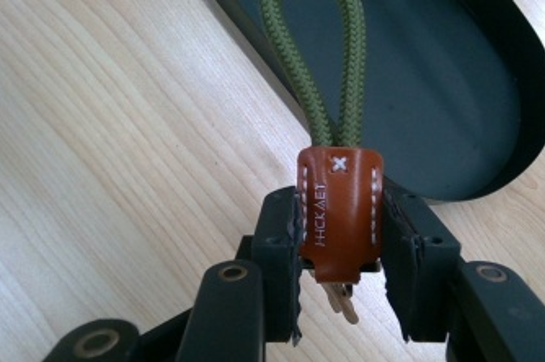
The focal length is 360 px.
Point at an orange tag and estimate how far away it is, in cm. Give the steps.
Location: (340, 170)
Edge pixels: (340, 147), (340, 282)
Apparent span = 282 - 147 = 135 px
Real span ≈ 3.6 cm
Depth = focal length * real span / apparent span = 360 * 3.6 / 135 = 9.6 cm
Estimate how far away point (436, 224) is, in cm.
8.2
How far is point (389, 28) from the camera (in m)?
0.253
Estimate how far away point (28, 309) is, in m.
0.196
